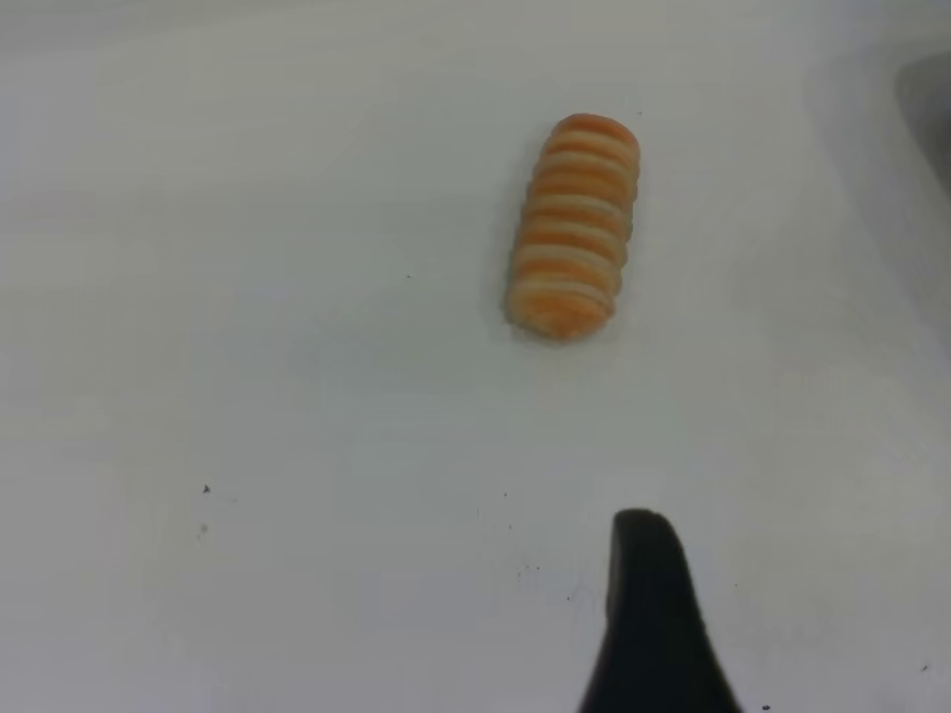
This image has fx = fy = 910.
From the image, the width of the bread is estimated at 65 millimetres.
